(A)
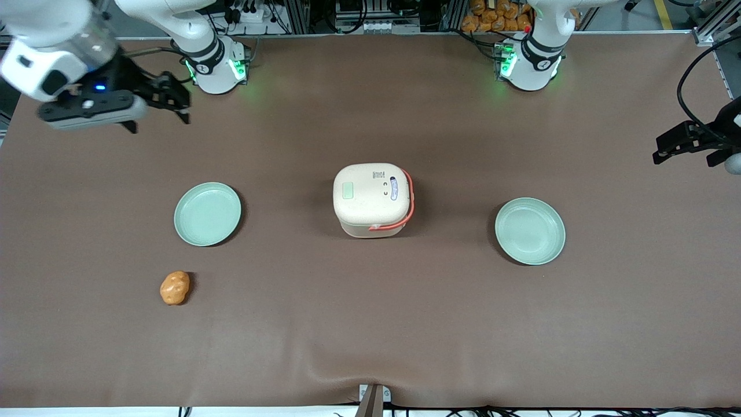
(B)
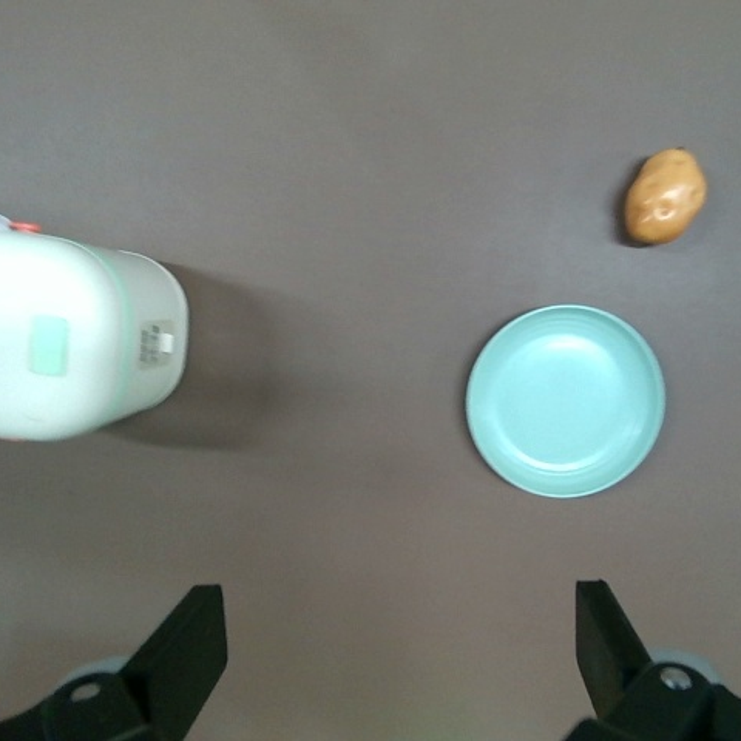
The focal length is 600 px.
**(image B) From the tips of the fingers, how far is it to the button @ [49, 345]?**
16.2 in.

